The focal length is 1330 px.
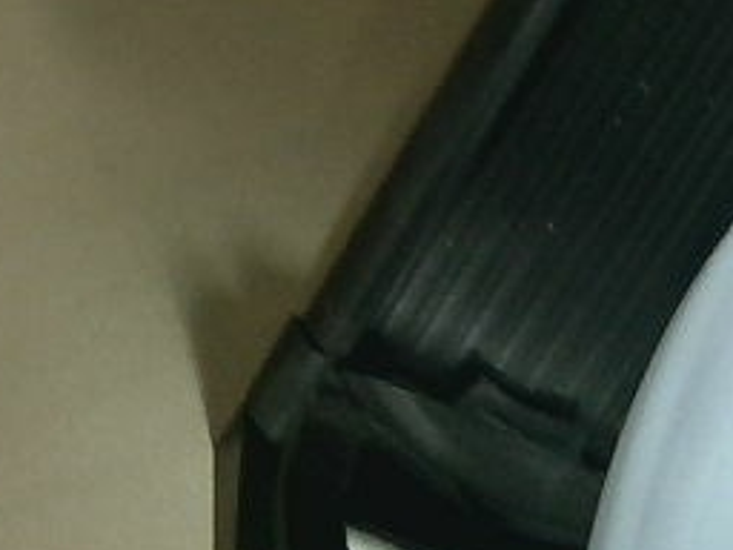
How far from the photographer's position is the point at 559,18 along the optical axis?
28.7cm

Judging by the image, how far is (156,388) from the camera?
1.038 feet

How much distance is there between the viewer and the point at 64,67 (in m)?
0.29

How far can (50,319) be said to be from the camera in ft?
1.01

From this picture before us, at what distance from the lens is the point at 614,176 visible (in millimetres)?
301

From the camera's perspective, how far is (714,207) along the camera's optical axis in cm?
30.6

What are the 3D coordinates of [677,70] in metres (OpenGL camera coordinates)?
(0.070, 0.046, -0.296)

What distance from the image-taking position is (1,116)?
29.3 centimetres

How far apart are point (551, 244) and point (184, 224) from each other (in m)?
0.08

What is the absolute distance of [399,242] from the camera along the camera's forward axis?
0.30m

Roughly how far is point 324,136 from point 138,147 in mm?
41

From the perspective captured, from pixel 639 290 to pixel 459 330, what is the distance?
44mm

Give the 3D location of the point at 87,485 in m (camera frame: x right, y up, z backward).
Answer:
(-0.066, -0.050, -0.322)

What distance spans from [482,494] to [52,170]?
12.1cm

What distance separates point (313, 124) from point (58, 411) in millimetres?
90

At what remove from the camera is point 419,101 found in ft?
0.99

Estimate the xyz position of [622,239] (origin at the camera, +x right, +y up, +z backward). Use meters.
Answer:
(0.060, 0.008, -0.306)

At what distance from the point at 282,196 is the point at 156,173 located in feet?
0.09
